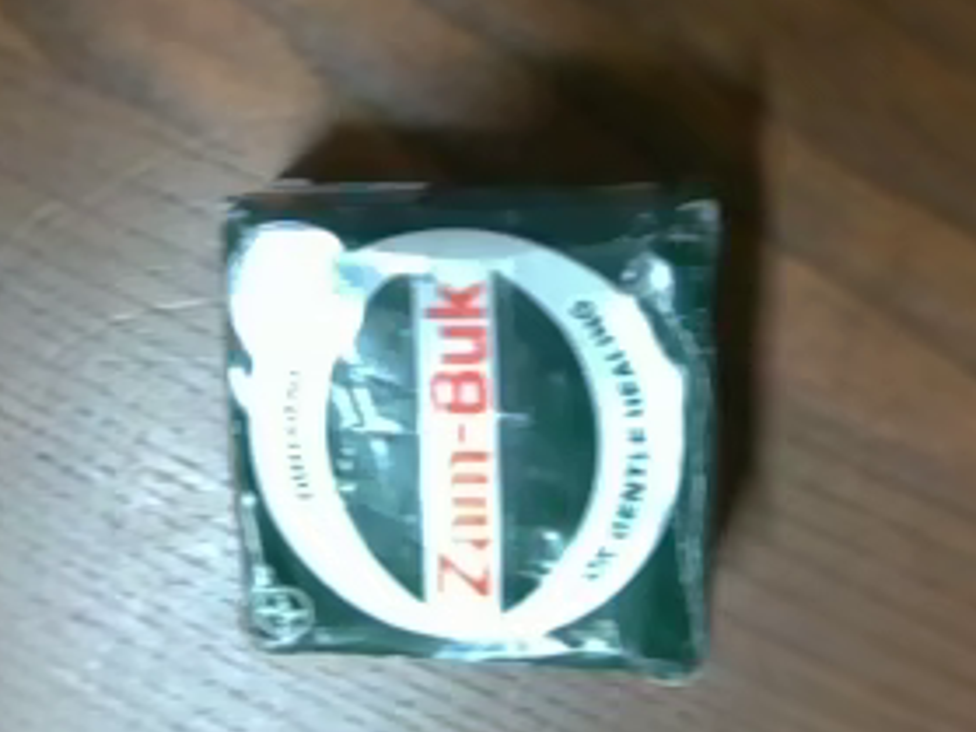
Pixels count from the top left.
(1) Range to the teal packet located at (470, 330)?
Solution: Somewhere near 14.2 cm.
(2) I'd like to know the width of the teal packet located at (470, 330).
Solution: Around 6.3 cm, I'd say.
